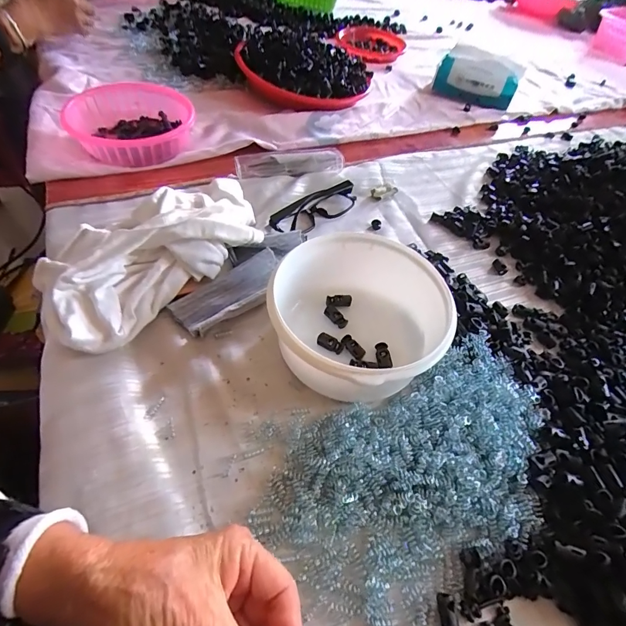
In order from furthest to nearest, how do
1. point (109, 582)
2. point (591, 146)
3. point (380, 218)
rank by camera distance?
point (591, 146) → point (380, 218) → point (109, 582)

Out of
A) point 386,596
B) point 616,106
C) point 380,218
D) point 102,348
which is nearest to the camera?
point 386,596

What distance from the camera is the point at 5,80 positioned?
516 mm

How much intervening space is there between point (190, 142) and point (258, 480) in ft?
1.666

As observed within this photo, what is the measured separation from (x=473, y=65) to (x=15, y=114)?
0.792m

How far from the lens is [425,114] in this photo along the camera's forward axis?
747mm

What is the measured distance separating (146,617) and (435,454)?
21.9 centimetres

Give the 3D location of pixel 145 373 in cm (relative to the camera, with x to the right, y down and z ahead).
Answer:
(-15.5, 5.6, 35.5)

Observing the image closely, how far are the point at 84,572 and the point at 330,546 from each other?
6.16 inches

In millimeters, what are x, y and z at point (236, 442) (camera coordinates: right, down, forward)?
(-64, 108, 321)

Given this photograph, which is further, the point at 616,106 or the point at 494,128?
the point at 616,106

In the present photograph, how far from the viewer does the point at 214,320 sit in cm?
36.9

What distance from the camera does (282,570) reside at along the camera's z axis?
0.228 metres

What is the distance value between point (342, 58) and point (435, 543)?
78.9 centimetres

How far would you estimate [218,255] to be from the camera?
0.399m

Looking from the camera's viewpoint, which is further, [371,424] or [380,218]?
[380,218]

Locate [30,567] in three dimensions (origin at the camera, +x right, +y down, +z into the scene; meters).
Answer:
(-0.150, 0.135, 0.204)

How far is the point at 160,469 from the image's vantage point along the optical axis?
0.300m

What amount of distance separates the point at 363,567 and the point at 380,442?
0.088 m

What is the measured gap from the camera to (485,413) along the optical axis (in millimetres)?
328

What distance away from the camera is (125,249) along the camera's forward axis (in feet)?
1.244

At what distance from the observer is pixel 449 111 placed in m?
0.762

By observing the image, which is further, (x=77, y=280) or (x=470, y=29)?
(x=470, y=29)
